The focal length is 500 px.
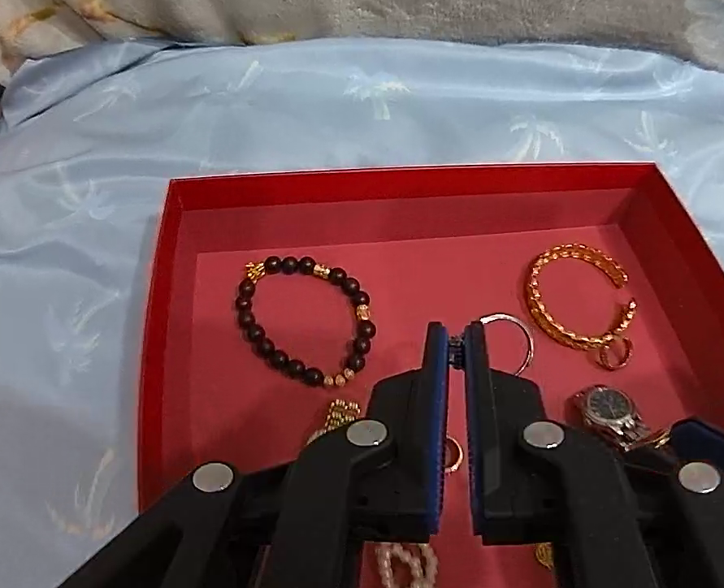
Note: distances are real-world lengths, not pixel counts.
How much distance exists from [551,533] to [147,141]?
262mm

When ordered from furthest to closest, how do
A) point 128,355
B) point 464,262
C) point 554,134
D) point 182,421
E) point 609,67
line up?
1. point 609,67
2. point 554,134
3. point 464,262
4. point 128,355
5. point 182,421

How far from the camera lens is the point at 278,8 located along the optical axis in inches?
11.56

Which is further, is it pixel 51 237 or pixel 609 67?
pixel 609 67

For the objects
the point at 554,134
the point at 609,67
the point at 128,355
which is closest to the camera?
the point at 128,355

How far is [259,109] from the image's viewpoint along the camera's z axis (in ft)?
0.901

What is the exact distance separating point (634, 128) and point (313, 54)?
21.5cm

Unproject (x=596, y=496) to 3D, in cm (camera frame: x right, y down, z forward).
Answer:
(3.2, 3.1, 6.3)

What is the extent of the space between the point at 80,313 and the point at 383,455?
0.193 meters

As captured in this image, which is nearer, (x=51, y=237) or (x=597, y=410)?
(x=597, y=410)

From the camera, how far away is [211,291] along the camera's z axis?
0.739 ft

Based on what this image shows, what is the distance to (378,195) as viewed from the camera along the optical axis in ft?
0.723

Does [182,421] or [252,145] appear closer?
[182,421]

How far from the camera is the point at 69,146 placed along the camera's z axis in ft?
0.804

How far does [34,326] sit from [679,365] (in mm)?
316

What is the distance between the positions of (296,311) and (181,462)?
0.279 ft

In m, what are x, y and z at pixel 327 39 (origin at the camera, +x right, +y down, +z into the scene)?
(-0.027, -0.165, 0.298)

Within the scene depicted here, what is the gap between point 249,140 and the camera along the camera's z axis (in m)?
0.261

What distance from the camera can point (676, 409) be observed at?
19.8 cm

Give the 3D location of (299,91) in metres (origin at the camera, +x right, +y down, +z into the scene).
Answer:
(-0.041, -0.121, 0.286)

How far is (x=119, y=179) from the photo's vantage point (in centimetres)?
24.1

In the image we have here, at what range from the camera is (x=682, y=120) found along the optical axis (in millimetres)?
271

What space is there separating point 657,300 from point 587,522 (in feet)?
0.701
